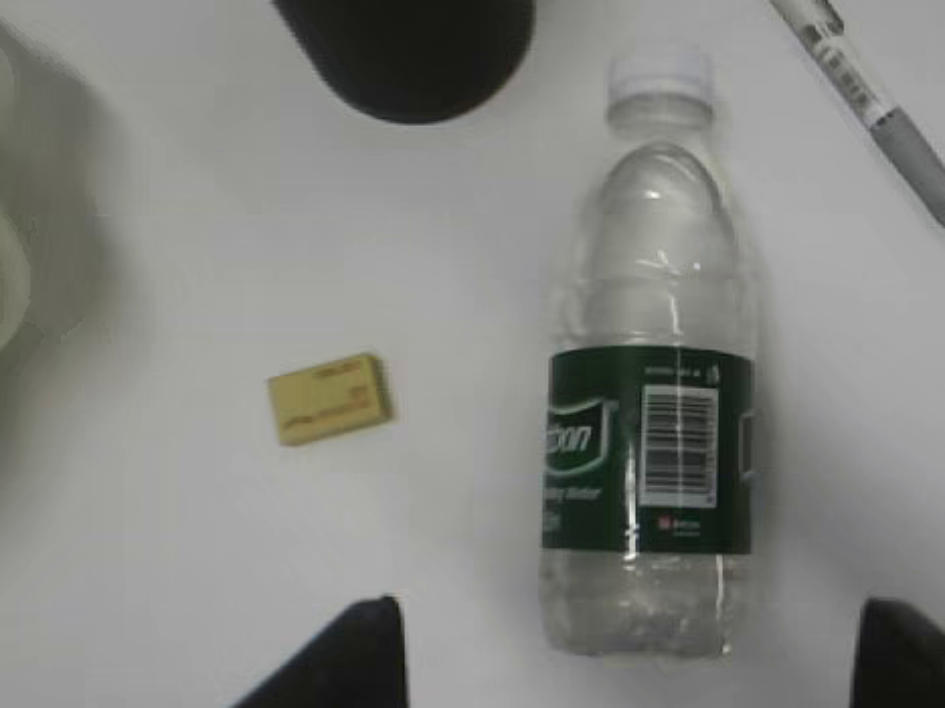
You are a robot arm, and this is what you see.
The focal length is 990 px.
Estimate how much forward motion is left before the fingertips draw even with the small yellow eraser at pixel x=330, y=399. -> approx. 18.5 cm
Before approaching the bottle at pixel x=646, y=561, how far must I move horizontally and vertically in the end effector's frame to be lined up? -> 0.8 cm to the right / 5.5 cm down
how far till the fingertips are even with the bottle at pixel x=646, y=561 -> approx. 12.0 cm
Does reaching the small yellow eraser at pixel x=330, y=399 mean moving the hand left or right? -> left
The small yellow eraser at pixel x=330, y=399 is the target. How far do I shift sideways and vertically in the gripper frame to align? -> 8.7 cm to the left / 3.6 cm down
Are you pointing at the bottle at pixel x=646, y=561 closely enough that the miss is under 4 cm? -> nope
